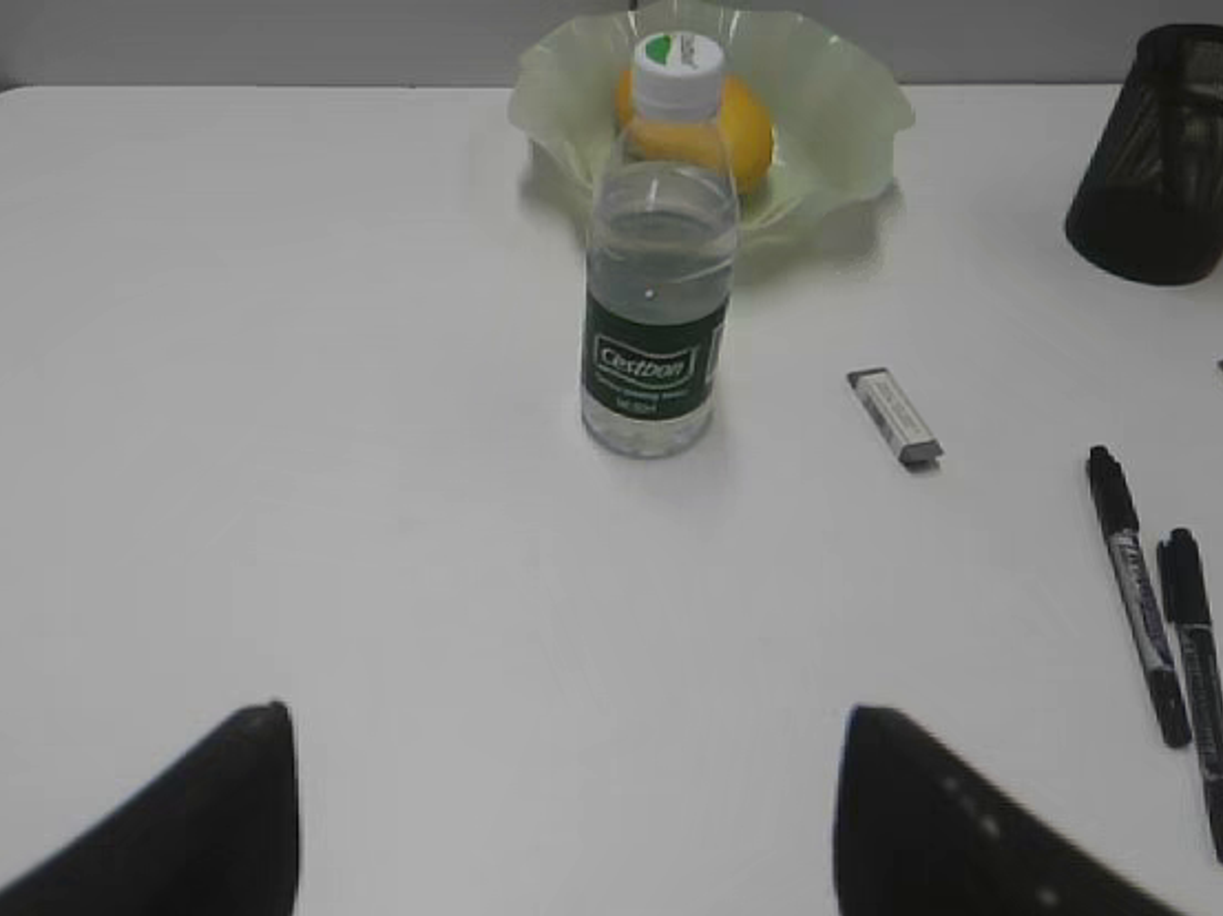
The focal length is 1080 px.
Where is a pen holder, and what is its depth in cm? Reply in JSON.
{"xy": [1162, 200], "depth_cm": 53.1}
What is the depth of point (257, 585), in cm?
43.0
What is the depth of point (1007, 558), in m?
0.445
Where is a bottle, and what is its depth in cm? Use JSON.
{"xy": [664, 200], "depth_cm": 39.6}
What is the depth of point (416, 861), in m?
0.357
